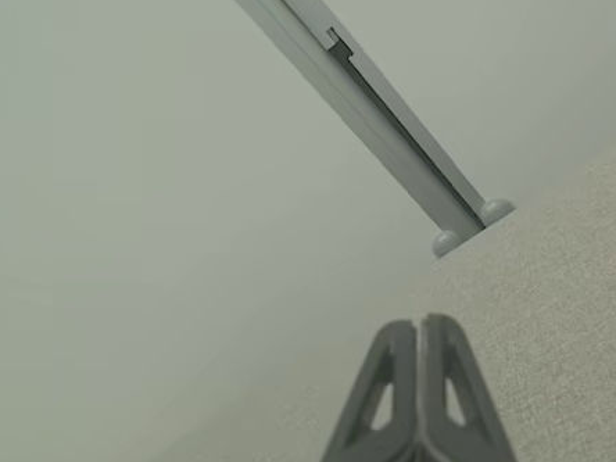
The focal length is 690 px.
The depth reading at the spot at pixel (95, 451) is 112.3 cm.
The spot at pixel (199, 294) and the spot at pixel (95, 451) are 37.4 cm apart.
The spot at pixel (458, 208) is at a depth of 83.2 cm.
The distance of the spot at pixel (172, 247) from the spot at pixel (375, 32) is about 37.7 cm.
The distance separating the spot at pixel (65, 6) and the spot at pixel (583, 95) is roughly 56.0 cm.
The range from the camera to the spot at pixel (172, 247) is 90.8 cm.
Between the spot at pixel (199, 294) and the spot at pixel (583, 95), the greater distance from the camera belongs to the spot at pixel (199, 294).
